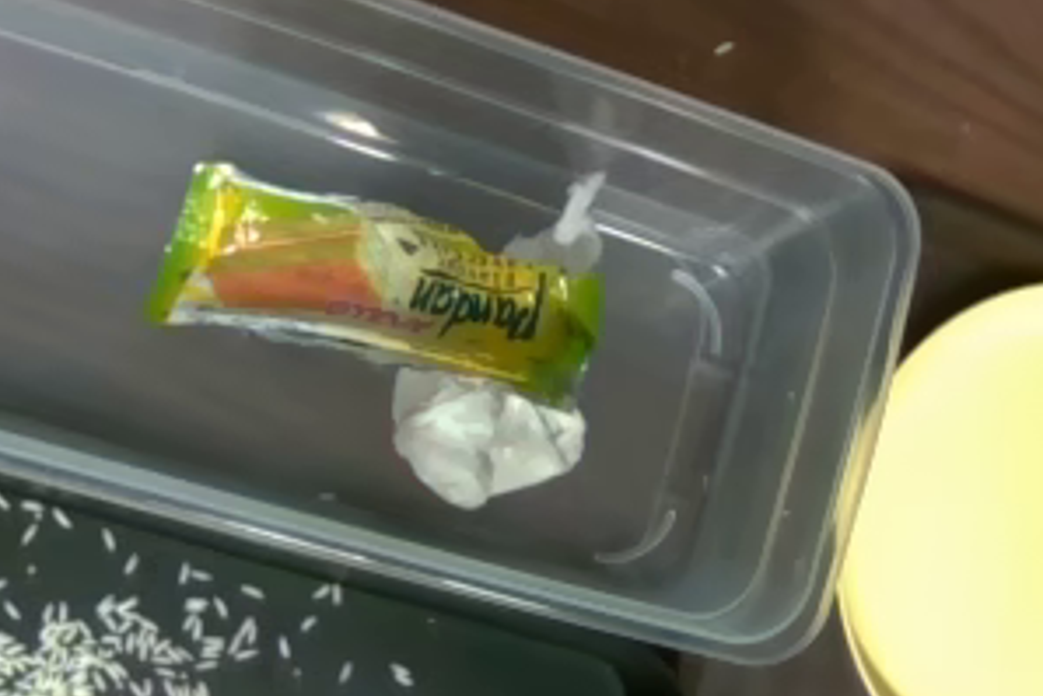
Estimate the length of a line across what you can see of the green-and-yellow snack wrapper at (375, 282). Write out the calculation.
True span ≈ 13.7 cm
Endpoints: (173, 240), (601, 330)
Span in the image = √((601 − 173)² + (330 − 240)²) = 437 px
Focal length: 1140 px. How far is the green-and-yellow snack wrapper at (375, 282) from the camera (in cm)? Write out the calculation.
Distance from the camera = focal length × true span / span in the image = 1140 × 13.7 / 437 = 35.7 cm
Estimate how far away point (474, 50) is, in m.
0.31
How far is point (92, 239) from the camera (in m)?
0.36
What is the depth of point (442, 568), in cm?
30.5
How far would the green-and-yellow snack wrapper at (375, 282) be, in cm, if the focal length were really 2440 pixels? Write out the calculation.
Distance from the camera = focal length × true span / span in the image = 2440 × 13.7 / 437 = 76.5 cm
